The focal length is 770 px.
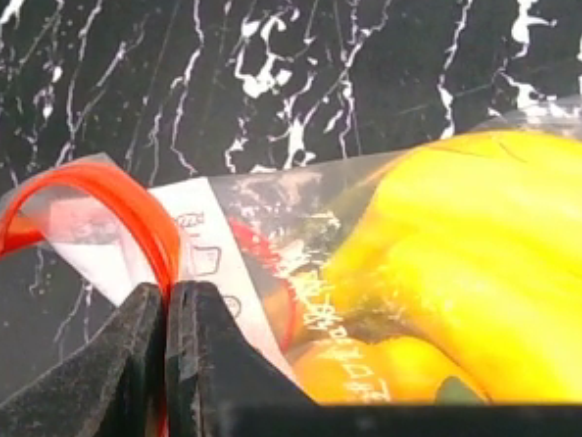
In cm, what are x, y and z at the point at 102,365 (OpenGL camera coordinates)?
(-2.5, -2.0, -10.2)

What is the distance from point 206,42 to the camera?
0.38 metres

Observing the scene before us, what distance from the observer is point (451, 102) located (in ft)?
1.05

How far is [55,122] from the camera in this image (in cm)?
41.8

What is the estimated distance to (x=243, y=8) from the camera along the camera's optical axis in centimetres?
37.7

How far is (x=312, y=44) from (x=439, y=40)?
0.06 metres

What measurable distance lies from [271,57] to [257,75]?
0.01 metres

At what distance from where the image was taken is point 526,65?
1.018ft

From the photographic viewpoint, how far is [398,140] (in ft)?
1.07

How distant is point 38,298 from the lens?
0.40 metres

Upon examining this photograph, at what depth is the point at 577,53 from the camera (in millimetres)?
302

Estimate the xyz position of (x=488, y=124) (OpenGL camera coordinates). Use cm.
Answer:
(7.7, 3.7, -31.2)

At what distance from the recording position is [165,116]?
15.15 inches

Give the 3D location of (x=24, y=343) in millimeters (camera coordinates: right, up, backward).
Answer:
(-140, -66, -395)
